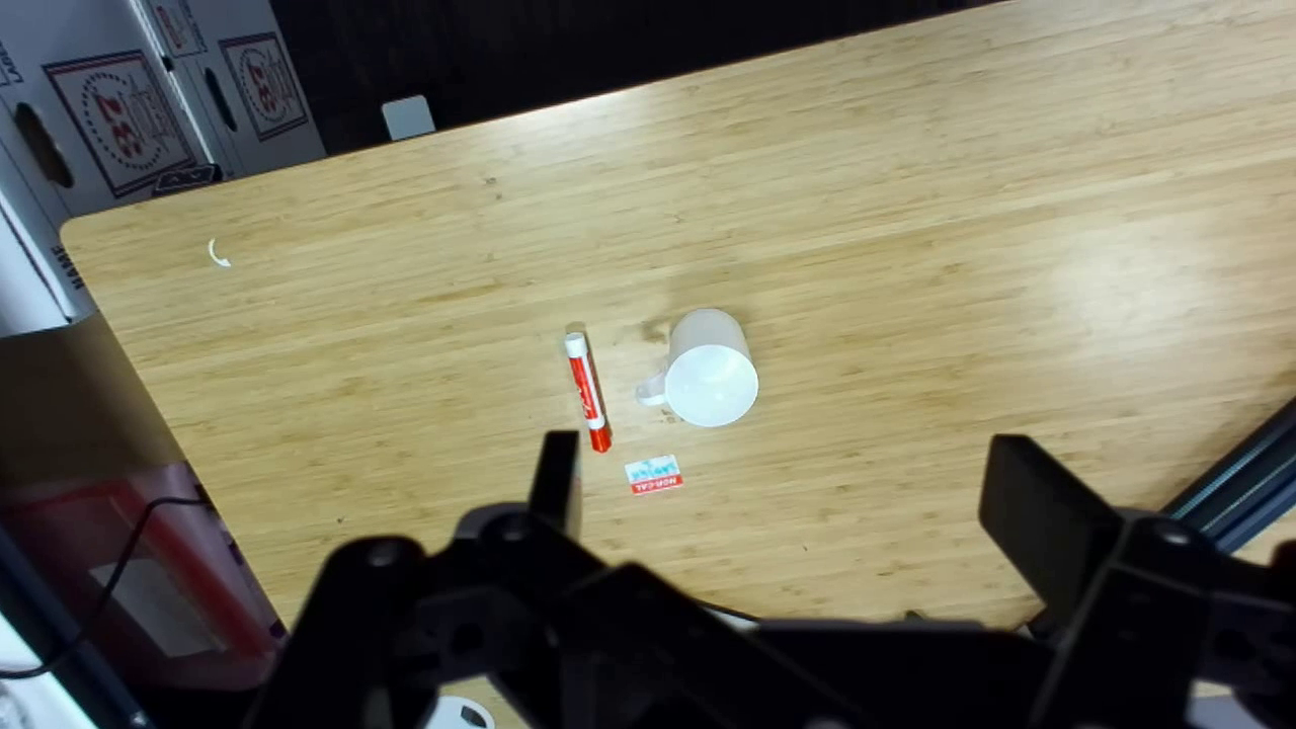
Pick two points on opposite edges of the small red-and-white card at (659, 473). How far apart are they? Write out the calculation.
Real span ≈ 5.2 cm
Opposite edges: (628, 480), (680, 469)
Span in the image = √((680 - 628)² + (480 - 469)²) = 53 px
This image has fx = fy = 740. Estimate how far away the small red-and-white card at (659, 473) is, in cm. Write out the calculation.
Depth = focal length · real span / span in the image = 740 · 5.2 / 53 = 72.6 cm
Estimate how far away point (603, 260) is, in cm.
62.0
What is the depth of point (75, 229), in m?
0.630
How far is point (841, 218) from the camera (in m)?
0.594
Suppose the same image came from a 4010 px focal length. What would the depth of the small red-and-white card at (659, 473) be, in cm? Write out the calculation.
Depth = focal length · real span / span in the image = 4010 · 5.2 / 53 = 393.4 cm
